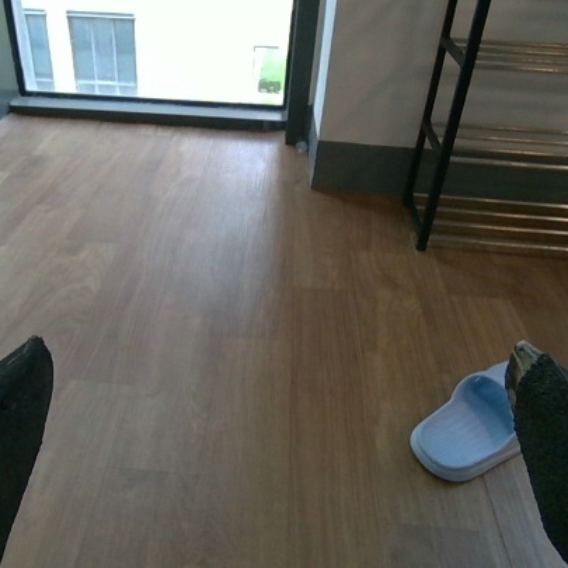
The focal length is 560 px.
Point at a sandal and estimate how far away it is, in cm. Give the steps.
Location: (466, 425)
Opposite edges: (453, 395), (493, 467)
Size in the image = sqrt((493 - 453)^2 + (467 - 395)^2) = 82 px
Real size ≈ 9.3 cm
Distance = focal length * real size / size in the image = 560 * 9.3 / 82 = 63.5 cm
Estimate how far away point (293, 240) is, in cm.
108.5
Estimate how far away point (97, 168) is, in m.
1.351
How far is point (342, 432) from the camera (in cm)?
70.3
